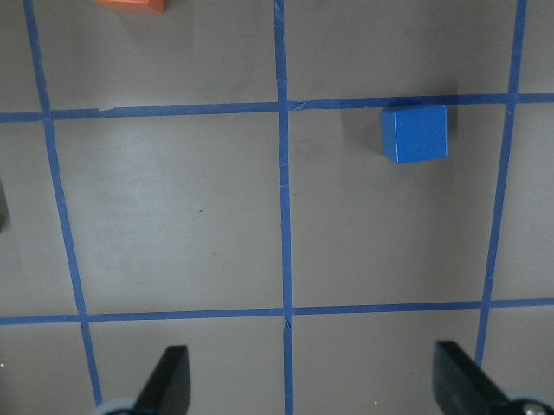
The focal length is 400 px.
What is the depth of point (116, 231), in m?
0.451
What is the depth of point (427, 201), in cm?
44.5
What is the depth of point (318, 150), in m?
0.428
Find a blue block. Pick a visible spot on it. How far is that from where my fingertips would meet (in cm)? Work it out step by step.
Where the fingertips would meet: pixel (309, 355), depth ≈ 16.0 cm
Blue block: pixel (414, 130), depth ≈ 37.4 cm
Forward = object depth - fingertip depth = 37.4 - 16.0 = 21.4 cm
Right of the fingertips ≈ 11.3 cm
Down from the fingertips ≈ -13.0 cm
Total distance = sqrt(forward^2 + right^2 + down^2) = sqrt(21.4^2 + 11.3^2 + (-13.0)^2) = 27.5 cm
